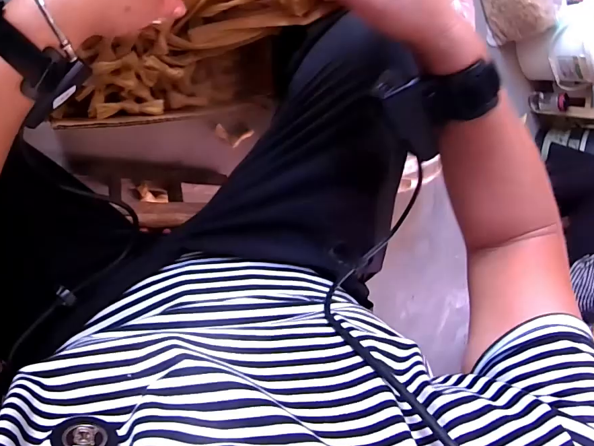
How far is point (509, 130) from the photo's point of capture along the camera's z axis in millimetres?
273

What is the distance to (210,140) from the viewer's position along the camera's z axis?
752 millimetres

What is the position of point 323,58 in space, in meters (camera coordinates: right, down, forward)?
(0.030, -0.164, 0.397)

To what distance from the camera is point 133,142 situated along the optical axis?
671mm

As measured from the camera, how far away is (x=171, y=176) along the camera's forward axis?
70.4cm

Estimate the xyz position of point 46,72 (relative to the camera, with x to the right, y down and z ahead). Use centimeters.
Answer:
(-16.1, -9.3, 21.8)

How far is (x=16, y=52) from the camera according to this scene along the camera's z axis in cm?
19.8

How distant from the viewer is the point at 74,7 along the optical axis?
213mm

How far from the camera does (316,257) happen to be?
1.304 feet

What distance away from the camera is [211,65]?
1.687 feet

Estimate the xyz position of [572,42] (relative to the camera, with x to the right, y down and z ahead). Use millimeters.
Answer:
(1009, -541, 1113)

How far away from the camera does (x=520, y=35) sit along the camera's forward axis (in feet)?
3.86

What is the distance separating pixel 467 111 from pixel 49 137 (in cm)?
65.4
